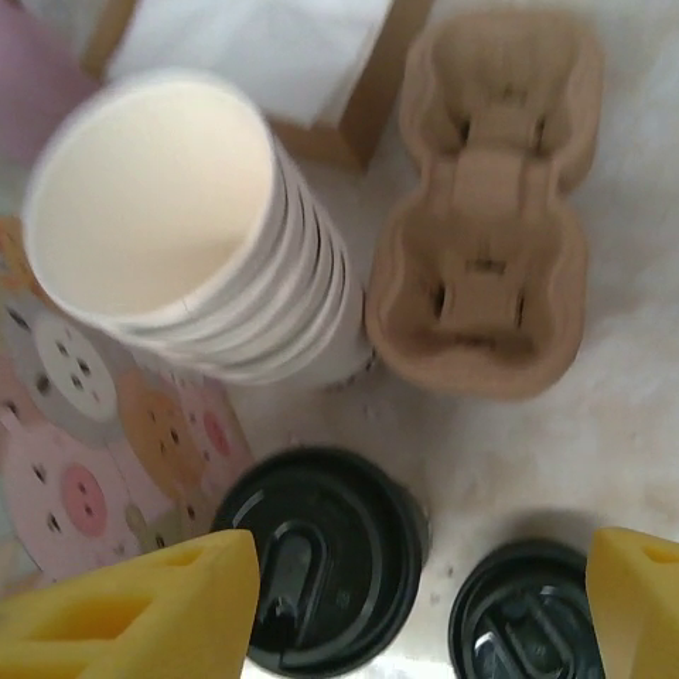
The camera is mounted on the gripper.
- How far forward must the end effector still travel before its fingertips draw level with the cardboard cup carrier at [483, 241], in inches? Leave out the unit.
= 8.8
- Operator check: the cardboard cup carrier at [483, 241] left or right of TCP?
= right
